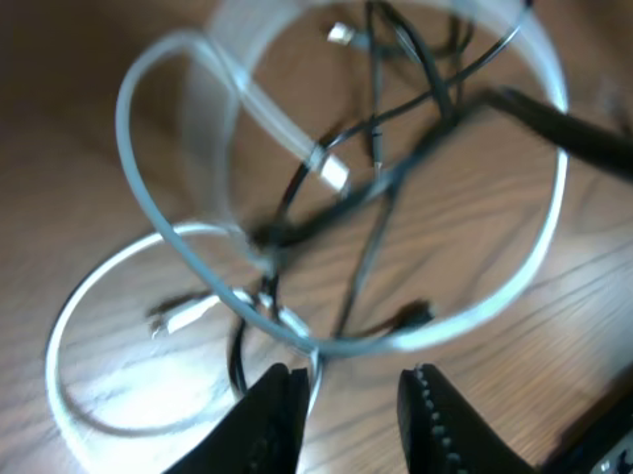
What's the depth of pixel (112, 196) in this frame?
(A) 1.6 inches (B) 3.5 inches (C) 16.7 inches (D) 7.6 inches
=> D
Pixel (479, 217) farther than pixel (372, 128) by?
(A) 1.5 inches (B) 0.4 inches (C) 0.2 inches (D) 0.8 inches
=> A
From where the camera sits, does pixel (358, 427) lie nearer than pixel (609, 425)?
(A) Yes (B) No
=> A
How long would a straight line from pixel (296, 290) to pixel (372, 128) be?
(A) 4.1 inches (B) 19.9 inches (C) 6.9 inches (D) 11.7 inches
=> A
